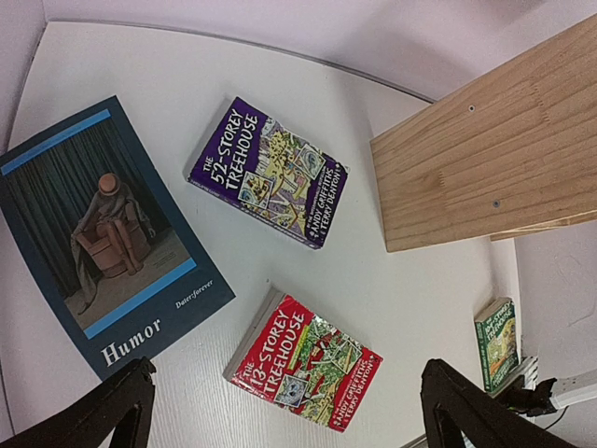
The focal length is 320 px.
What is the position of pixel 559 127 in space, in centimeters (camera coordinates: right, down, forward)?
(29.5, -9.9, 25.3)

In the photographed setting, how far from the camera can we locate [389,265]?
1.653ft

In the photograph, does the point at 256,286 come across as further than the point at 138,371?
Yes

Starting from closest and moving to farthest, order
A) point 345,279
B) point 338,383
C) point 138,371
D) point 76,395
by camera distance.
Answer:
point 138,371 < point 76,395 < point 338,383 < point 345,279

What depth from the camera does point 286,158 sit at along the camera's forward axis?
0.426 meters

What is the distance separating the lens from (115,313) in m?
0.277

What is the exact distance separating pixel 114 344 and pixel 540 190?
486 mm

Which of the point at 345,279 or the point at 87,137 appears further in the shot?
the point at 345,279

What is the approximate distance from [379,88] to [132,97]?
1.513ft

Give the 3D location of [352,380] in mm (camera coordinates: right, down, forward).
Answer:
(87, 233, 409)

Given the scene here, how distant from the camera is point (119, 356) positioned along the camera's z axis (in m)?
0.269

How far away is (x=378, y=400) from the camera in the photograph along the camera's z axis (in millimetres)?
441

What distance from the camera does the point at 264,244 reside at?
0.411 metres

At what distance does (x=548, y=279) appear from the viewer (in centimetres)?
68.9

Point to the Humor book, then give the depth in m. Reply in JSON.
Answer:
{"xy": [104, 234], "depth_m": 0.287}

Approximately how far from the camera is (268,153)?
41.4 centimetres

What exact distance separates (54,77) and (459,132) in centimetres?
55.2

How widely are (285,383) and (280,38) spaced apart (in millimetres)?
529
